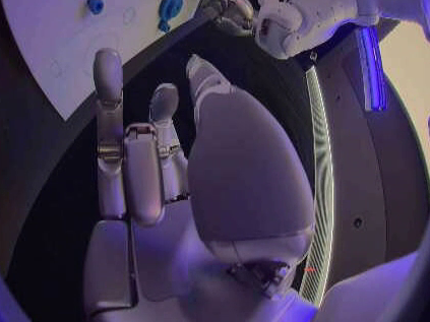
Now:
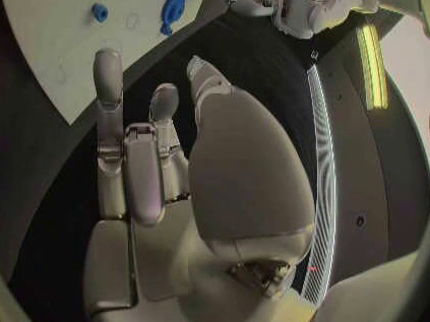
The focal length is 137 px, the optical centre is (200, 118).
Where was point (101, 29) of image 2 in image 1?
[97, 23]
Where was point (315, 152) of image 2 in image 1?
[313, 153]
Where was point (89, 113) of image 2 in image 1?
[86, 108]
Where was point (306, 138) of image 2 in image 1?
[304, 139]
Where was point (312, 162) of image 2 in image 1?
[310, 162]
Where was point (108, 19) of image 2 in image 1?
[104, 13]
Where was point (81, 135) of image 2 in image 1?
[77, 131]
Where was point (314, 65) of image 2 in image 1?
[313, 66]
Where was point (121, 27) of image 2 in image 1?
[118, 22]
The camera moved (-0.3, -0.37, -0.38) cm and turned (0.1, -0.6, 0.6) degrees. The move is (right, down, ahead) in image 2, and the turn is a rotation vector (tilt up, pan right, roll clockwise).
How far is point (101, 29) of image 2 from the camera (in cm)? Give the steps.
Same point in image 1: (97, 23)
Lens distortion: too large to triangulate
Depth by eye ≈ 12.6 cm
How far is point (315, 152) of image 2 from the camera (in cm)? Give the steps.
Same point in image 1: (313, 153)
Lens distortion: too large to triangulate
Depth by eye ≈ 126.9 cm
